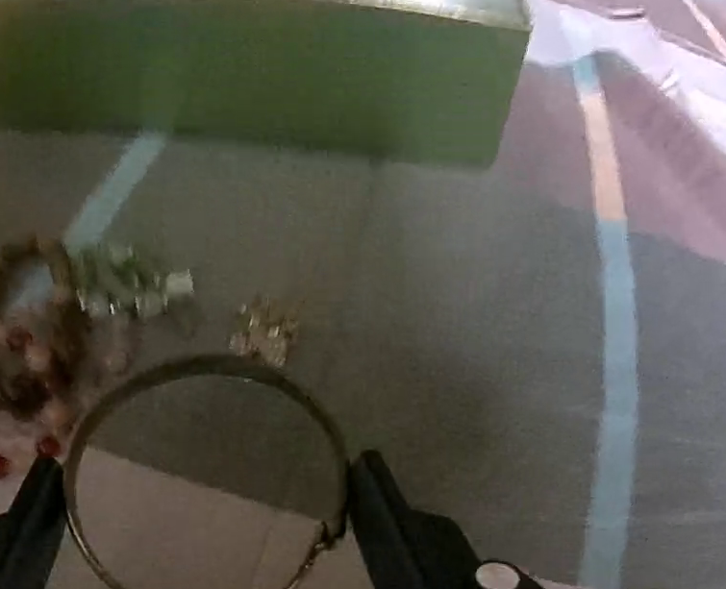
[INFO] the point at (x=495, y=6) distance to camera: 24.9 cm
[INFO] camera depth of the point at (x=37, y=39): 20.1 cm
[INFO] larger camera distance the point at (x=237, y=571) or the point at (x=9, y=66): the point at (x=9, y=66)
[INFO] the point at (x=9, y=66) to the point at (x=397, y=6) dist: 16.6 cm
